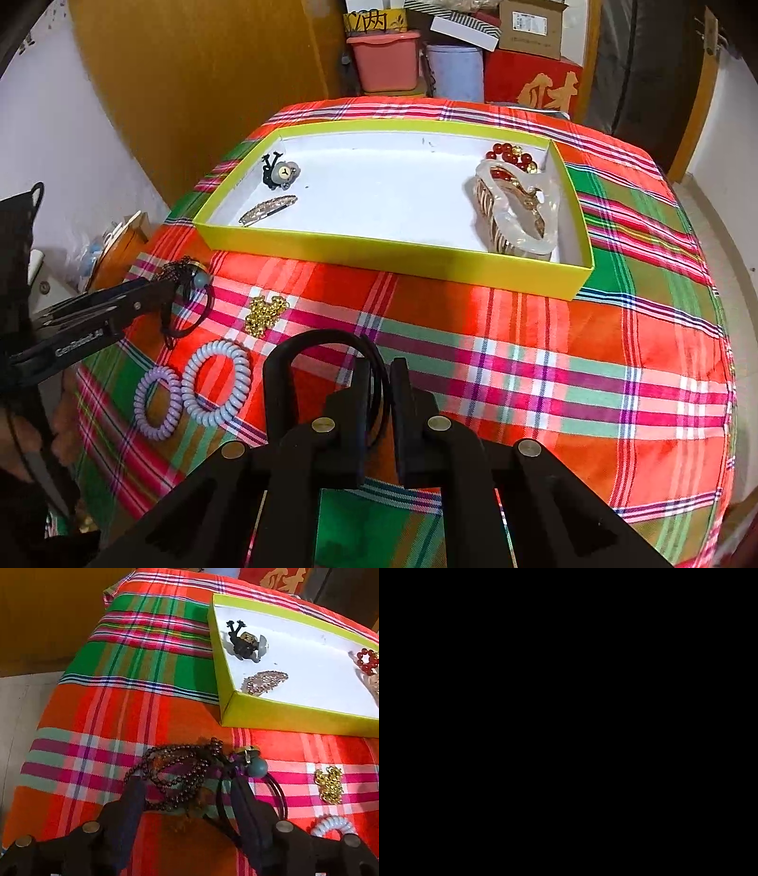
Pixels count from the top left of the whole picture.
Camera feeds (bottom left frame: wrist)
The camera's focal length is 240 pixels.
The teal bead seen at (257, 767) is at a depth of 137mm.
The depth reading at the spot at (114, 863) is 63mm.
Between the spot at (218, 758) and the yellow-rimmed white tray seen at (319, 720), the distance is 85mm.
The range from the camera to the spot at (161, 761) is 140mm.
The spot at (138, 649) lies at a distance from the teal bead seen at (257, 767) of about 138mm.
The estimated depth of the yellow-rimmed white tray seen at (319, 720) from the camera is 157mm.
